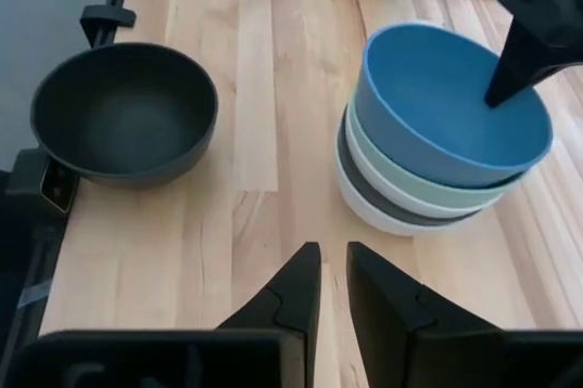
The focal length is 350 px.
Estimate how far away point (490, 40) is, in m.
0.554
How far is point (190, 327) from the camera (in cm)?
29.3
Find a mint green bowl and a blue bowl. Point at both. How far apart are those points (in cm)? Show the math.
Mint green bowl: at (439, 194), depth ≈ 24.6 cm
Blue bowl: at (463, 143), depth ≈ 31.9 cm
Gap in the image plane ≈ 6.8 cm
Depth gap = 31.9 − 24.6 = 7.3 cm
Distance = √(gap in the image plane² + depth gap²) = √(6.8² + 7.3²) = 10.0 cm
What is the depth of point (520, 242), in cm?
38.7
